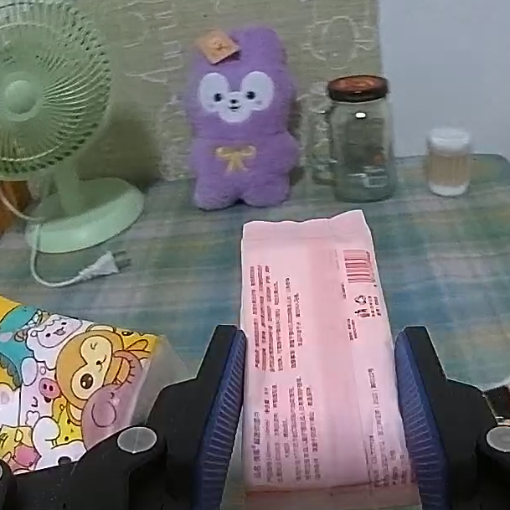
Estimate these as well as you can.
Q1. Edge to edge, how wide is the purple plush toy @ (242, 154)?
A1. 4.8 in.

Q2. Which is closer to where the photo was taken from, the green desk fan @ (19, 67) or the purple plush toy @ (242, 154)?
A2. The green desk fan.

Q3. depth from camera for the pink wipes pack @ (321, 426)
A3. 4.3 in.

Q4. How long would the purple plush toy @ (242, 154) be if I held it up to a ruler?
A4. 8.6 in.

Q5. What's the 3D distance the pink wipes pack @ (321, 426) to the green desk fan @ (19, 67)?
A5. 19.4 in.

